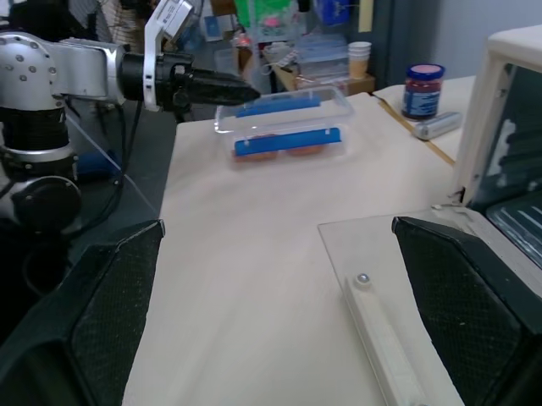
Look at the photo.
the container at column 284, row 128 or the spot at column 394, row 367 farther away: the container at column 284, row 128
